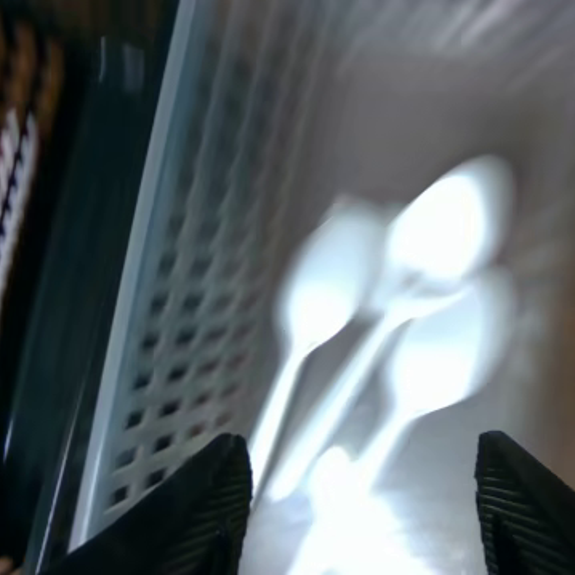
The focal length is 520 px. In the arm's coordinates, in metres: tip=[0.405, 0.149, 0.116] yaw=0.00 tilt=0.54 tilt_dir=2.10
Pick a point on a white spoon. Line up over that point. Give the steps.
White spoon: at (452, 343)
Going straight down, the gripper lands at: (438, 384)
Offset right in the image: about 0.005 m
Offset up in the image: about 0.016 m
Image right, in the arm's axes = (cos(yaw), sin(yaw)) = (cos(0.00), sin(0.00)) = (1.000, 0.000)
Image up, in the arm's axes = (-sin(yaw), cos(yaw)) = (0.000, 1.000)
Move = offset right * image right + offset up * image up = 0.005 * (1.000, 0.000) + 0.016 * (0.000, 1.000) = (0.005, 0.016) m
New position = tip + move = (0.405, 0.149) + (0.005, 0.016) = (0.410, 0.165) m
Length of the move = sqrt(0.005^2 + 0.016^2) = 0.017 m
Already lined up (within 0.02 m)? 0.017 < 0.02, so yes
